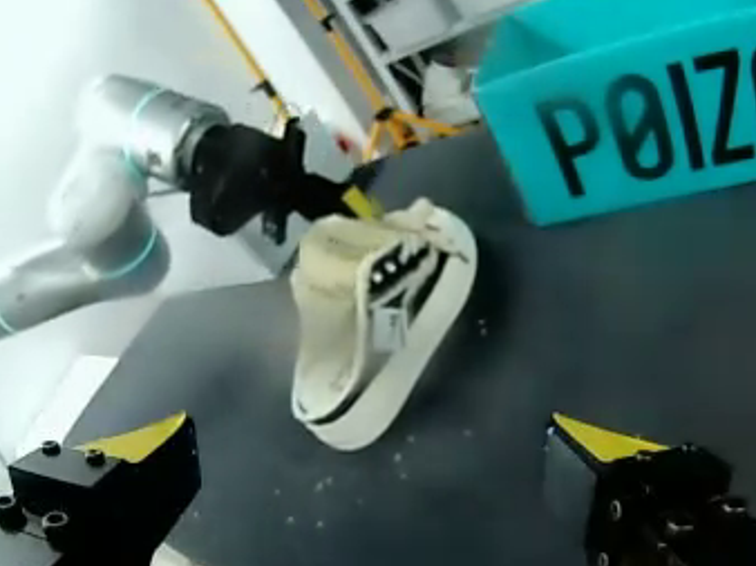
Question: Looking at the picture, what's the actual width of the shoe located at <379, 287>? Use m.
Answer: 0.138 metres, roughly.

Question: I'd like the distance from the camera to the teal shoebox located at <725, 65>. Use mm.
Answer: Estimated at 267 millimetres.

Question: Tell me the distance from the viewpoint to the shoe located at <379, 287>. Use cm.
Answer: Roughly 37.3 centimetres.

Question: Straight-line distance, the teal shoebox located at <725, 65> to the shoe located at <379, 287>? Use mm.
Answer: Approximately 335 millimetres.

